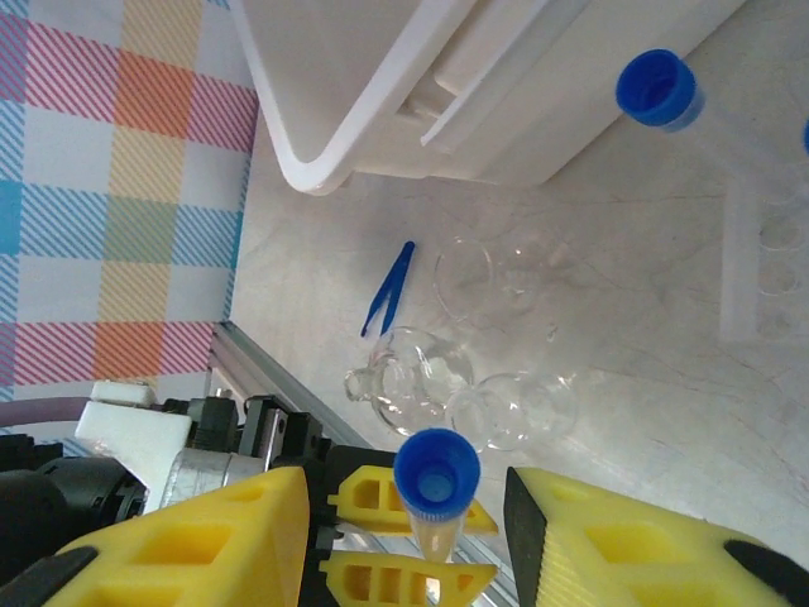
### Are you pointing at the blue lid near (655,91) closely enough that the miss is under 2 inches?
No

### How far do you have to raise or lower the gripper, in its own frame, to point straight at the blue cap near (436,464)? Answer in inches. Just the number. Use signs: + is up.
+0.3

### Depth to the blue lid near (655,91), please. Answer in inches. Just the number.
4.6

### How big is the sideways gap from the hand to the blue cap near (436,464), and which way? Answer in inches. Just the number. Positive means right.
+0.2

